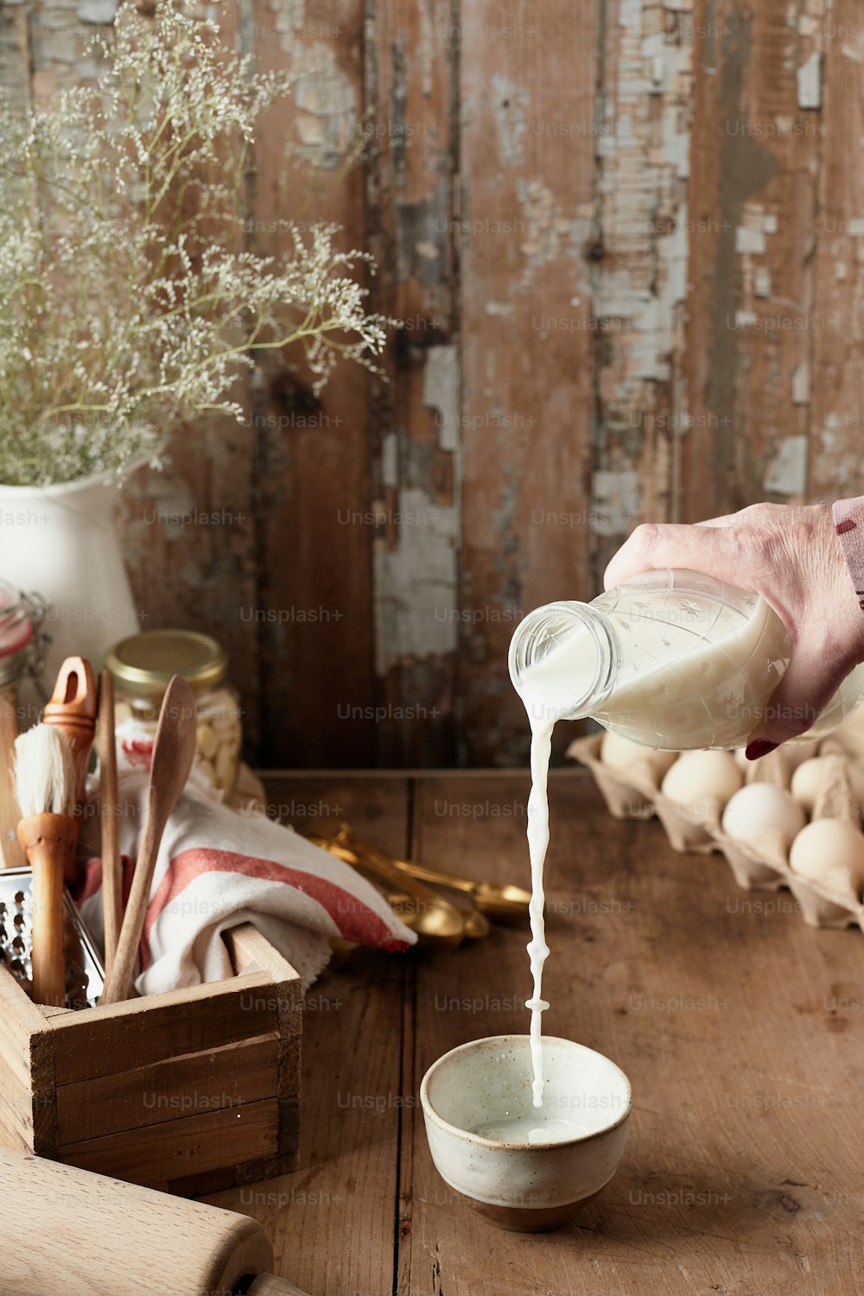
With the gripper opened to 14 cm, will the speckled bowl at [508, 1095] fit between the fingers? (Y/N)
Y

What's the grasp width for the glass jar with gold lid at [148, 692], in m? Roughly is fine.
approximately 0.08 m

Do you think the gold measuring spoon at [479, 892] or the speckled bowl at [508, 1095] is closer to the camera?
the speckled bowl

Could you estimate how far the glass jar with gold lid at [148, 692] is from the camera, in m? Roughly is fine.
approximately 1.22 m

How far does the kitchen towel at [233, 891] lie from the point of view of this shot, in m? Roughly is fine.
approximately 1.05 m

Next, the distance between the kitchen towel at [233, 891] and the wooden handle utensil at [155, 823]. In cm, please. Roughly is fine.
approximately 6 cm

